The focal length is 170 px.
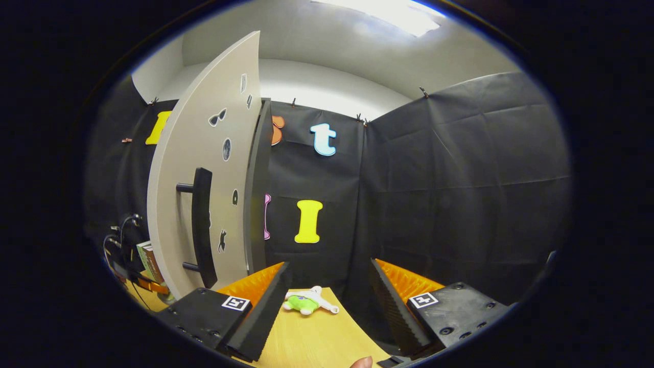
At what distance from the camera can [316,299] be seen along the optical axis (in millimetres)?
565

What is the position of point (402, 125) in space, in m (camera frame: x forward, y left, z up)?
(0.868, -0.461, 0.438)

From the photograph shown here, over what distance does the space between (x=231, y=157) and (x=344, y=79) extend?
1717mm

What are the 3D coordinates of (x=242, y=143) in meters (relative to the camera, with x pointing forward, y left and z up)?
(0.347, 0.207, 0.123)

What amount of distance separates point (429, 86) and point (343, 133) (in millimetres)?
1639

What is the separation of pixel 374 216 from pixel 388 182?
0.861ft

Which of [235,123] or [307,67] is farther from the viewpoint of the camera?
[307,67]

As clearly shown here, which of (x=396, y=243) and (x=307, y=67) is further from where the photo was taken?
(x=307, y=67)

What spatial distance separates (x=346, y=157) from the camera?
1140mm

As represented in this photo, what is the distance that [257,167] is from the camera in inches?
18.25

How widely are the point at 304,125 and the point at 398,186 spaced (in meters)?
0.751

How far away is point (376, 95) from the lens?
1587 millimetres

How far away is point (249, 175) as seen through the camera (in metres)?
0.418

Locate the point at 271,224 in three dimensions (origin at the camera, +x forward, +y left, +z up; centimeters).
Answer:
(91.1, 33.4, -24.7)

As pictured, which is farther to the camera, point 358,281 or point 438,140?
point 358,281

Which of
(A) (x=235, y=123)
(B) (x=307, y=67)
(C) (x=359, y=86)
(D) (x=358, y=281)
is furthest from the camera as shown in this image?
(C) (x=359, y=86)

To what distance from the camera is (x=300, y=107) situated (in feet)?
3.446

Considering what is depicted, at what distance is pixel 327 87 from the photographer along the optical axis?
127.2 centimetres

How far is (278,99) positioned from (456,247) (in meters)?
1.512

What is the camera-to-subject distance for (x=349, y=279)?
3.523ft

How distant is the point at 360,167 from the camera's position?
118.4cm

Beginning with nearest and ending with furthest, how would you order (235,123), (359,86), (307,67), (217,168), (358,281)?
(217,168)
(235,123)
(358,281)
(307,67)
(359,86)

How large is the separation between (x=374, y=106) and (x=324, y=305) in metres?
1.936
